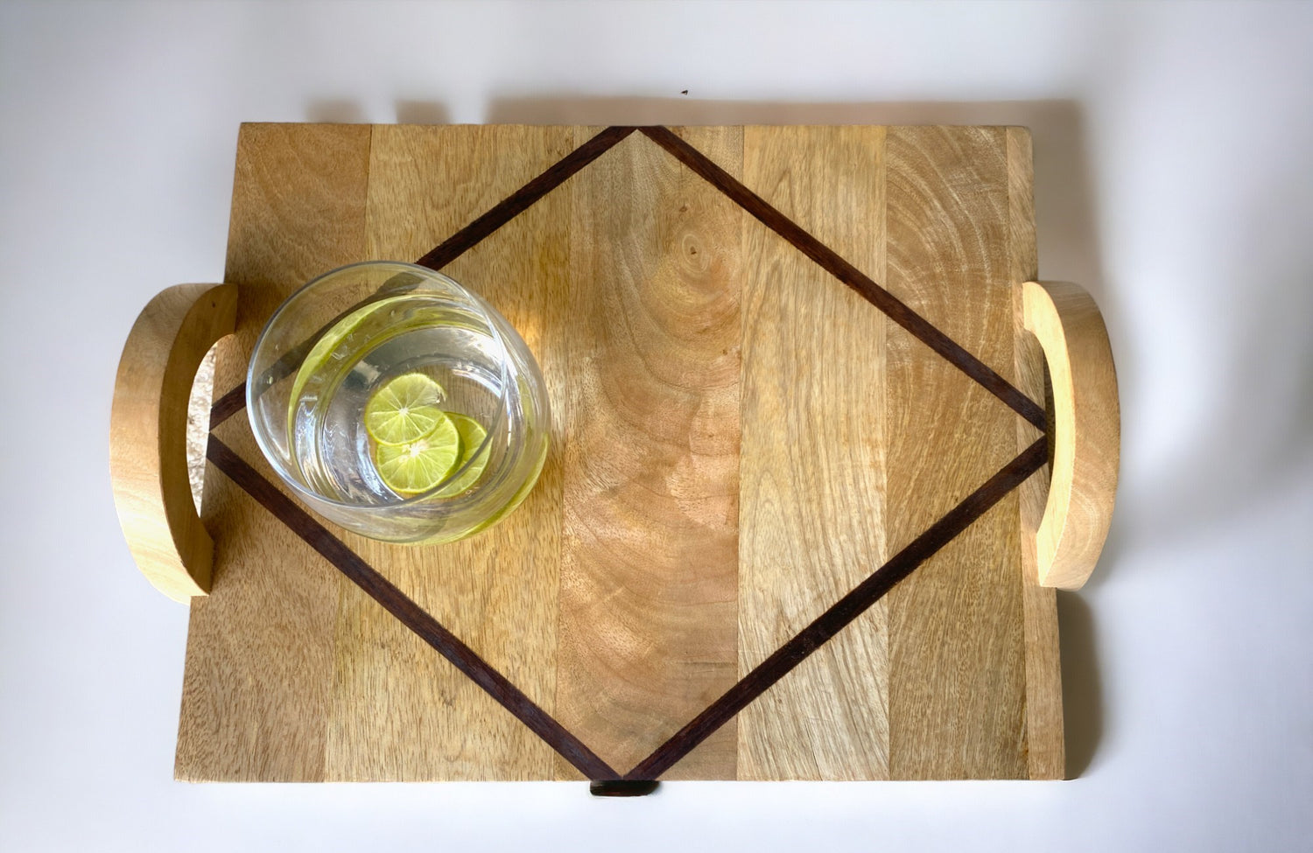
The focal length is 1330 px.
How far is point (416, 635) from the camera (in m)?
0.600
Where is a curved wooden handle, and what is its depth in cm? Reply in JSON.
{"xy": [165, 435], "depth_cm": 56.9}
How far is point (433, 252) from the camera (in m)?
0.630
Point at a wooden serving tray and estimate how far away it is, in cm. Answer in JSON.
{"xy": [674, 471], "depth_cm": 60.7}
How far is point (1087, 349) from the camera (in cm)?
56.3
